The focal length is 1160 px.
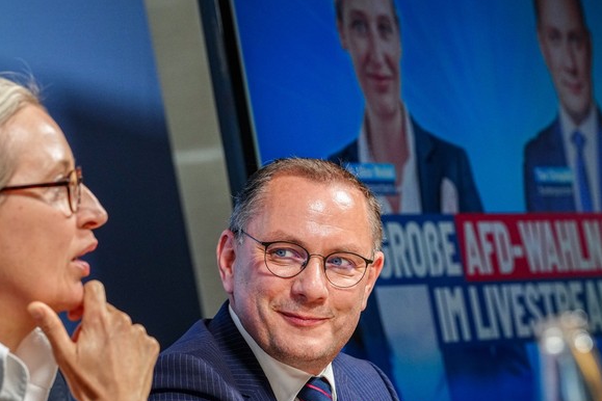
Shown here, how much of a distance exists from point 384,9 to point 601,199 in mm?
1280

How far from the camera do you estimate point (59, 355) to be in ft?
6.29

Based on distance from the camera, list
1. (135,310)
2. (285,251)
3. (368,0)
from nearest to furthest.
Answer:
1. (285,251)
2. (135,310)
3. (368,0)

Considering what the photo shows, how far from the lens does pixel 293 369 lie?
258 cm

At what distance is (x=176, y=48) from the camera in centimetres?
382

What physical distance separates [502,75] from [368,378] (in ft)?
6.51

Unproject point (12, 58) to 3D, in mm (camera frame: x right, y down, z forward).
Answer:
(-829, -408, 3330)

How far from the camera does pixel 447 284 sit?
4179 millimetres

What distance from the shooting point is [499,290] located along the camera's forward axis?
437 cm

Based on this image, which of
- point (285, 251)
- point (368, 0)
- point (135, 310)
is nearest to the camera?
point (285, 251)

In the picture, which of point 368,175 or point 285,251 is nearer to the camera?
point 285,251

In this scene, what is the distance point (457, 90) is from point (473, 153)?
0.25 meters

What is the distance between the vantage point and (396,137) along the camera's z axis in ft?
13.5

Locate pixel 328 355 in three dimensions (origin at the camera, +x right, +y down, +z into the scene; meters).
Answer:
(0.06, 0.35, 2.61)

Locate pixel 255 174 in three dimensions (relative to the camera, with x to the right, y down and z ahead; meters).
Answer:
(-0.11, -0.06, 2.75)

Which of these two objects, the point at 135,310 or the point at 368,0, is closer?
the point at 135,310

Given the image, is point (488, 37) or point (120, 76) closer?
point (120, 76)

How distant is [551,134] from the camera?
4.65m

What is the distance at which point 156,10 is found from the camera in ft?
12.5

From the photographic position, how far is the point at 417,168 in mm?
4141

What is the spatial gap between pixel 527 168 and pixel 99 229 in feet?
6.12

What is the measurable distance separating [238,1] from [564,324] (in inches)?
113

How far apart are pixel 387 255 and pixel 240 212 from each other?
1304 mm
